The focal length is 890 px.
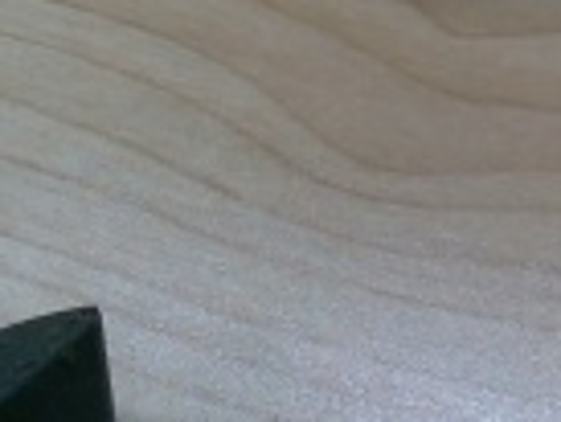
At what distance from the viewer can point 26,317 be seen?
0.116 m

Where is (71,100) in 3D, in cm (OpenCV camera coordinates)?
(-2.8, -1.5, 13.3)

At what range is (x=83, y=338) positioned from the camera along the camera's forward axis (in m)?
0.084

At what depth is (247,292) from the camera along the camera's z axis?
112 mm

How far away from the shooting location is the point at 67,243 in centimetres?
12.1

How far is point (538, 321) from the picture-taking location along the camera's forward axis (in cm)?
10.2

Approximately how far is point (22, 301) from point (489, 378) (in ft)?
0.190

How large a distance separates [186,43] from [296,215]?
34 millimetres

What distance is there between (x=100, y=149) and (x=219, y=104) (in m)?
0.017

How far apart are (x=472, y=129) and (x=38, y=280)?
5.8 cm

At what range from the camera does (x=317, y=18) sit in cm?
13.3

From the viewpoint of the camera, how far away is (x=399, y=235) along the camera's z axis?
0.368ft

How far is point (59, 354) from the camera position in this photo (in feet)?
0.265

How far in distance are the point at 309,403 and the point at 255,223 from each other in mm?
26

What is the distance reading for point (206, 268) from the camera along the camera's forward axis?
0.377 ft

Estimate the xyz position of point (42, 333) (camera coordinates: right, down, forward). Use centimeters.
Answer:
(-2.0, 1.1, 8.4)

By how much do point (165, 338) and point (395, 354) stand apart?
0.028 m

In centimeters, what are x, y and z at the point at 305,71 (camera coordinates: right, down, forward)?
(0.4, -1.9, 12.9)
